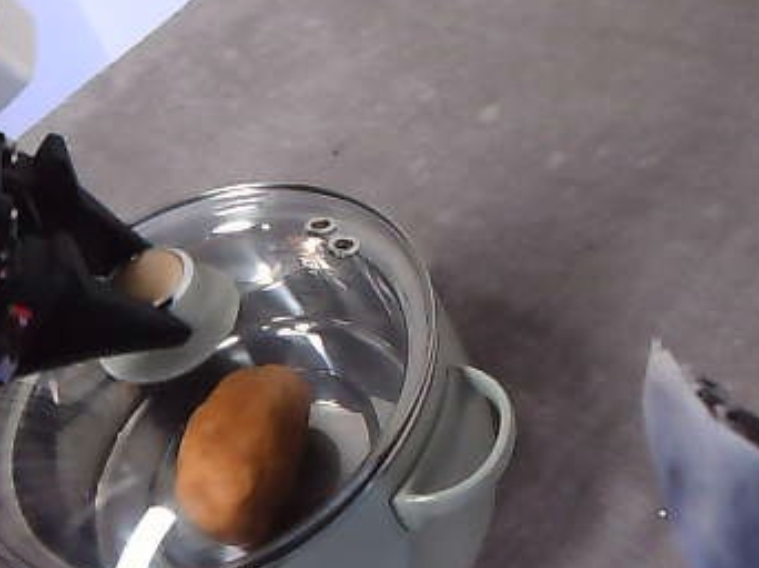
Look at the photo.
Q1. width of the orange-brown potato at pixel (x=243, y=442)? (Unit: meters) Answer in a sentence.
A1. A gripper closing on the orange-brown potato at pixel (x=243, y=442) needs an opening of about 0.059 m.

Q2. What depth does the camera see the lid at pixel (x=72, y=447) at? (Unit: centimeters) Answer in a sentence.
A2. In this image, the depth of the lid at pixel (x=72, y=447) is roughly 52.1 cm.

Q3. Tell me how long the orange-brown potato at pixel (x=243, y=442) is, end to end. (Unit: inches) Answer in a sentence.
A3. The longest measurement of the orange-brown potato at pixel (x=243, y=442) is around 3.4 in.

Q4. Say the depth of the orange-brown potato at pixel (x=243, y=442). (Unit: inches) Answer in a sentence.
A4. The orange-brown potato at pixel (x=243, y=442) is at a depth of 18.8 in.

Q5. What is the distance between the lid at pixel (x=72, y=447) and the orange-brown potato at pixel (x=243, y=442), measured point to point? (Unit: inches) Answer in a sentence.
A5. The vector from the lid at pixel (x=72, y=447) to the orange-brown potato at pixel (x=243, y=442) has a length of 4.0 in.

